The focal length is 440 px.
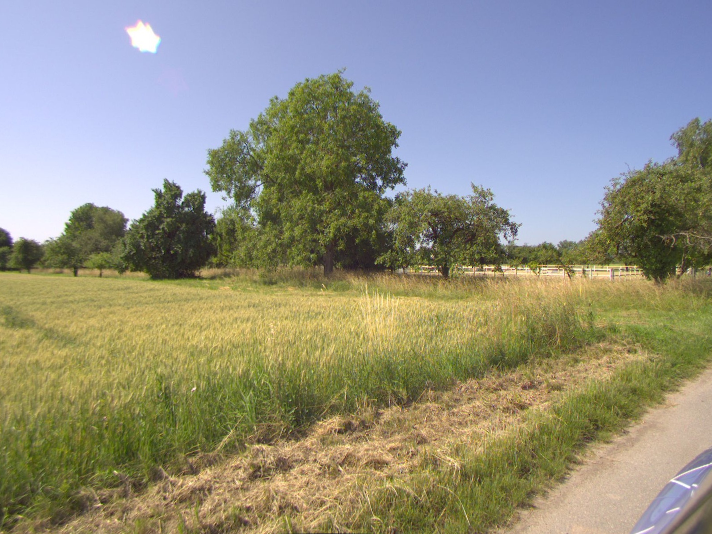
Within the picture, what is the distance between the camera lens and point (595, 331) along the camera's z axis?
316 inches

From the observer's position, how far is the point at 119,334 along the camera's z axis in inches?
248

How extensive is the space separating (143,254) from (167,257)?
73.9 inches

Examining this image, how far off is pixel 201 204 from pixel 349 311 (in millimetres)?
29008

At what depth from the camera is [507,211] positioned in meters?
24.8

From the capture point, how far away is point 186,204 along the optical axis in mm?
34719

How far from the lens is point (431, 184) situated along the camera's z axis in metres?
27.3

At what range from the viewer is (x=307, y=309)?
961cm

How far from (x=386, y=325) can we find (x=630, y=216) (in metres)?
17.4

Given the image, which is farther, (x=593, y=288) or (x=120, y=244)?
(x=120, y=244)

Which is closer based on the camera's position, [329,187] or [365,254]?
[329,187]

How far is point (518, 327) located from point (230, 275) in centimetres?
2912

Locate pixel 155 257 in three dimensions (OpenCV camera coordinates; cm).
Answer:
(-1538, -71, 3304)

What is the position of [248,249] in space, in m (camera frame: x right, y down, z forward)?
(-7.41, -1.14, 29.95)

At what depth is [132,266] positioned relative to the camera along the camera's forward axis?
34.3 m

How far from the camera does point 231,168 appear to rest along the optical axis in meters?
33.2

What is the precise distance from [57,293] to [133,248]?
1750cm

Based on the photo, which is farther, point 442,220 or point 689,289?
point 442,220

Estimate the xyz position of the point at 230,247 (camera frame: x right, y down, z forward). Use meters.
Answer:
(-12.90, -1.90, 44.43)

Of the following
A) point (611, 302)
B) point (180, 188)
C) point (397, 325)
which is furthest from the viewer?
point (180, 188)

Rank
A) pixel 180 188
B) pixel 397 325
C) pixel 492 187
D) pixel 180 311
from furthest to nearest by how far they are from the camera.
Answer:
pixel 180 188
pixel 492 187
pixel 180 311
pixel 397 325

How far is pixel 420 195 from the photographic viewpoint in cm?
2625

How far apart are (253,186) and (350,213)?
28.5ft
